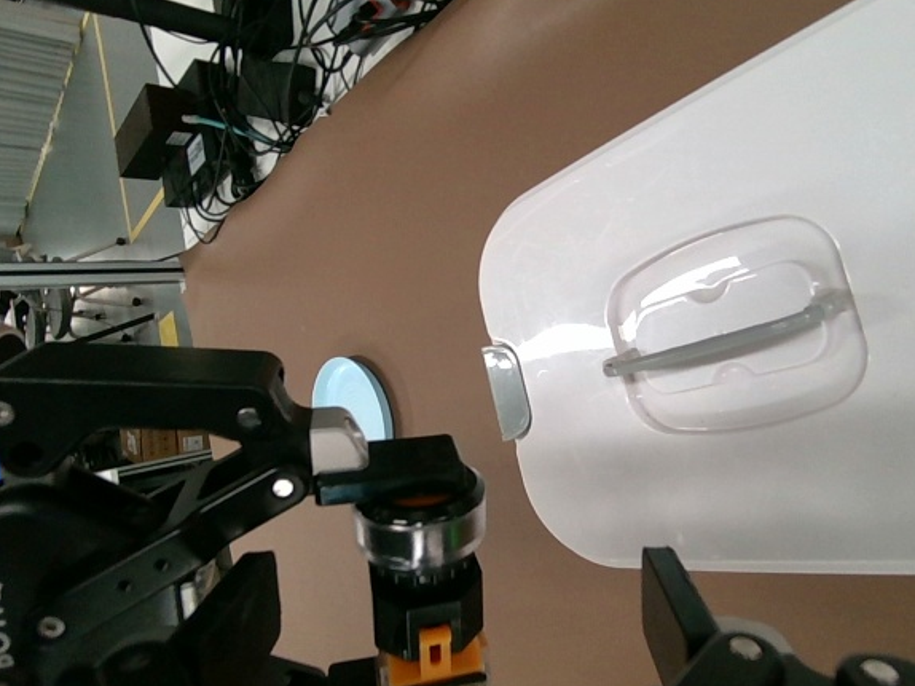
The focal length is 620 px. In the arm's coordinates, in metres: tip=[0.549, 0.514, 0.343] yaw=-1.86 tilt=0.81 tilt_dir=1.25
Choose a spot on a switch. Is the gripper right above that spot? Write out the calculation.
Switch: pixel (426, 591)
Where the gripper would land: (763, 431)
Error right in the image ≈ -0.012 m
Error up in the image ≈ -0.012 m
Image right, in the arm's axes = (cos(yaw), sin(yaw)) = (cos(-1.86), sin(-1.86)) = (-0.285, -0.958)
Image up, in the arm's axes = (-sin(yaw), cos(yaw)) = (0.958, -0.285)
Move = error right × image right + error up × image up = -0.012 × (-0.285, -0.958) + (-0.012) × (0.958, -0.285) = (-0.008, 0.015) m
New position = tip + move = (0.549, 0.514) + (-0.008, 0.015) = (0.541, 0.529) m
Length of the move = √((-0.008)² + 0.015²) = 0.017 m
Lined up (within 0.02 m)? 0.017 < 0.02, so yes
